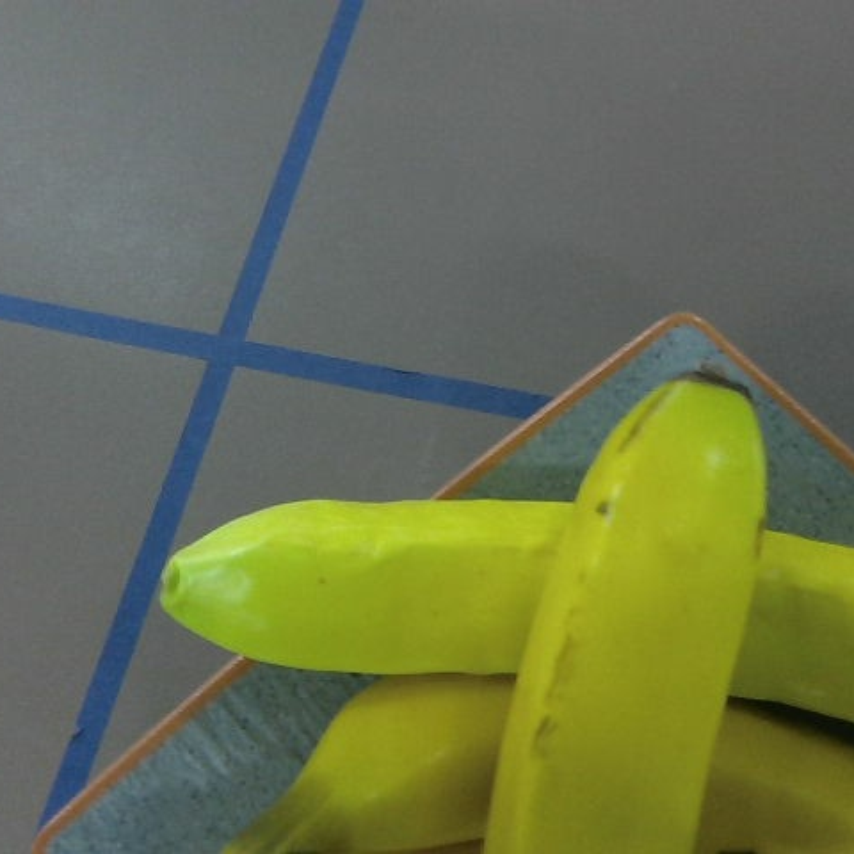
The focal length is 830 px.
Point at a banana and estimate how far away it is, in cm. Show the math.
Position in the image: (634, 639)
Edges: (540, 601), (737, 647)
Apparent size = √((737 - 540)² + (647 - 601)²) = 202 px
Actual size ≈ 2.8 cm
Distance = focal length × actual size / apparent size = 830 × 2.8 / 202 = 11.5 cm
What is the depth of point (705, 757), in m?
0.112
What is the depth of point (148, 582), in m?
0.271
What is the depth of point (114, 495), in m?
0.282
